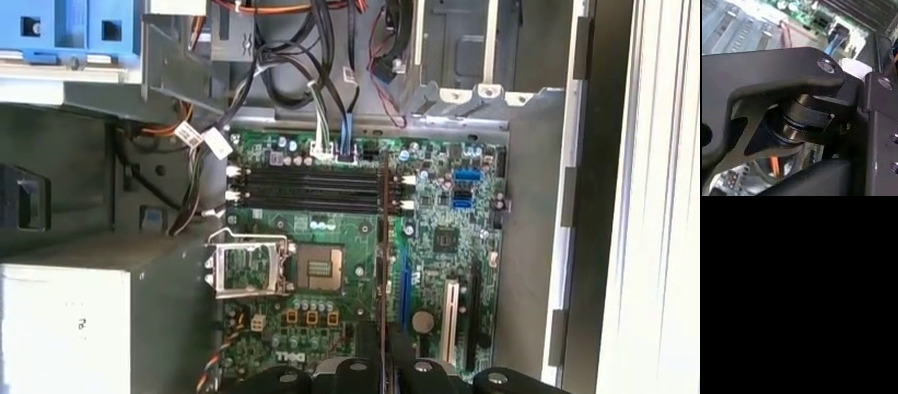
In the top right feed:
**Question:** The spot at pixel [889, 104] and the spot at pixel [714, 67]: which is further from the camera?
**Answer:** The spot at pixel [889, 104]

**Question:** Give me the depth of the spot at pixel [759, 43].
**Answer:** About 355 mm

**Question:** Give me the depth of the spot at pixel [894, 92].
**Answer:** About 118 mm

**Question:** Guess how far the spot at pixel [755, 105] is from the lens.
**Answer:** About 92 mm

**Question:** How far away from the viewer does the spot at pixel [801, 90] sit?
**Answer:** About 99 mm

**Question:** Distance, the spot at pixel [807, 139] to the spot at pixel [894, 92]?
**Answer:** About 31 mm

